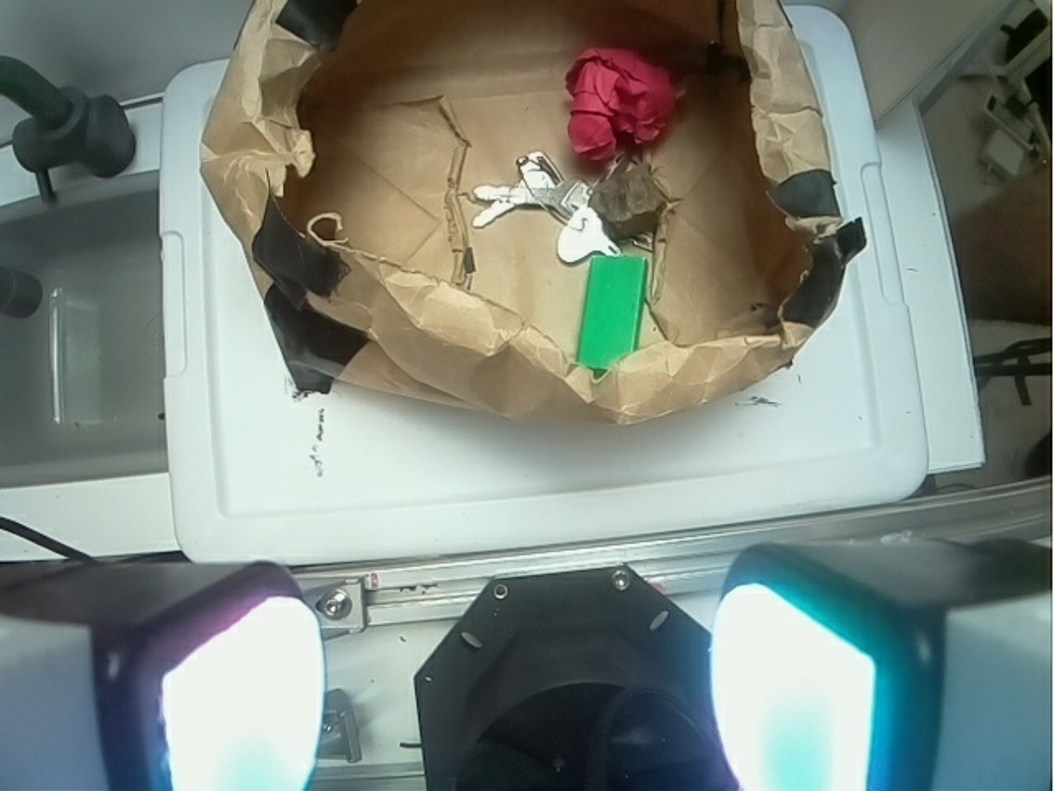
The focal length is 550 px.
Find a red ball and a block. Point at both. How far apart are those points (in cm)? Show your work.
Red ball: at (620, 101), depth ~ 26.7 cm
Block: at (611, 310), depth ~ 27.7 cm
Gap in the image plane ~ 10.5 cm
Depth gap = 27.7 - 26.7 = 1.0 cm
Straight-line distance = sqrt(gap in the image plane**2 + depth gap**2) = sqrt(10.5**2 + 1.0**2) = 10.5 cm
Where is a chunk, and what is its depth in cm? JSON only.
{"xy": [626, 196], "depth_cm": 26.6}
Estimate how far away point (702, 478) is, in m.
0.276
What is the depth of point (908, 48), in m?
0.248
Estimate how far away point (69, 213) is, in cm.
31.0
